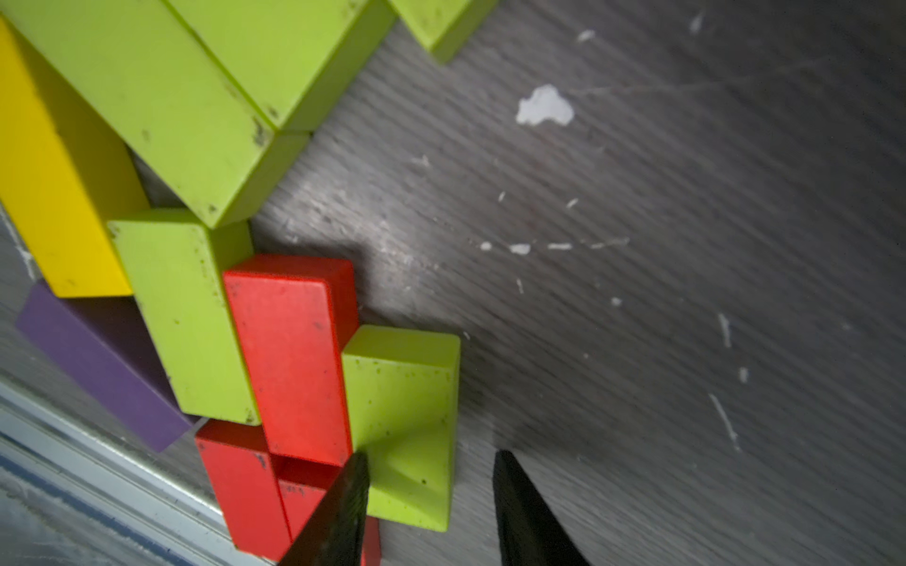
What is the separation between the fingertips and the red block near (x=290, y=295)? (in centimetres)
That's about 6.3 cm.
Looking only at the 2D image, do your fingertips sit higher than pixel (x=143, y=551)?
Yes.
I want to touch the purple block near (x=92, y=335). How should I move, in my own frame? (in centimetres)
Should be 10.4 cm left, 3.3 cm up and 1.5 cm forward.
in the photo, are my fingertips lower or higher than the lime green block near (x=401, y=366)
In the photo, the fingertips appear lower than the lime green block near (x=401, y=366).
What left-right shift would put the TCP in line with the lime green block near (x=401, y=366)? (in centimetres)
1.0 cm left, roughly.
